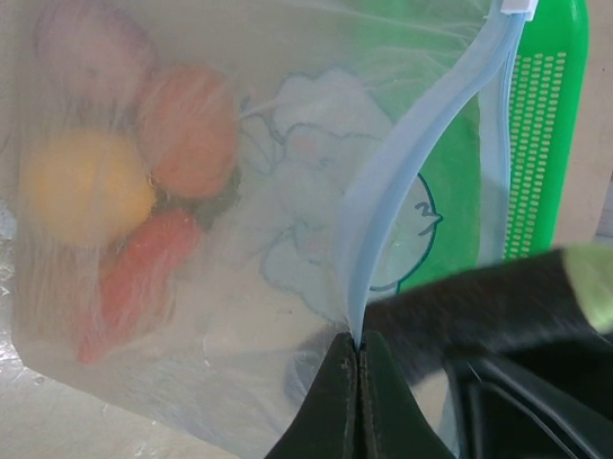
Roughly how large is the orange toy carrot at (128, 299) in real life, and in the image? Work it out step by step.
Physical size ≈ 12.1 cm
Opposite edges: (97, 361), (175, 210)
Apparent size = √((175 − 97)² + (361 − 210)²) = 170 px
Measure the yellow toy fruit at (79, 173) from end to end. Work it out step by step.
Physical size ≈ 7.8 cm
Opposite edges: (63, 133), (107, 243)
Apparent size = √((107 − 63)² + (243 − 133)²) = 118 px
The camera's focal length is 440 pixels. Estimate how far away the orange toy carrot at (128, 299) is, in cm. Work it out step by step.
Depth = focal length × physical size / apparent size = 440 × 12.1 / 170 = 31.3 cm
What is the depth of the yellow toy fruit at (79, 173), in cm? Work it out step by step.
Depth = focal length × physical size / apparent size = 440 × 7.8 / 118 = 29.1 cm
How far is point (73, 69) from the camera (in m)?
0.281
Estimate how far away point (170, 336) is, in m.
0.314
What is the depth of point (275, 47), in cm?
33.2
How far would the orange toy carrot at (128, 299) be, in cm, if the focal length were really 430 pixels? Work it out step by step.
Depth = focal length × physical size / apparent size = 430 × 12.1 / 170 = 30.6 cm
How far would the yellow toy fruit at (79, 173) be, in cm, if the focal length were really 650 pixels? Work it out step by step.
Depth = focal length × physical size / apparent size = 650 × 7.8 / 118 = 43.0 cm
